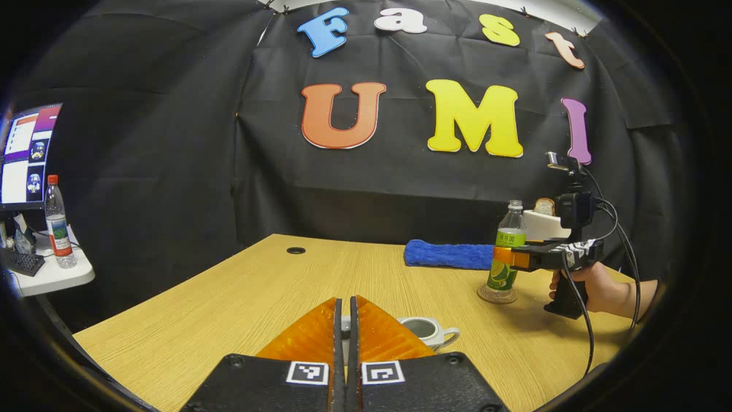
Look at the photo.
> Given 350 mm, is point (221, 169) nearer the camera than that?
No
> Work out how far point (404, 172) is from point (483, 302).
494 mm
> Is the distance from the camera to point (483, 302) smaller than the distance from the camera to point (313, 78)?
Yes
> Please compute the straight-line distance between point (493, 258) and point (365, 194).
456 mm
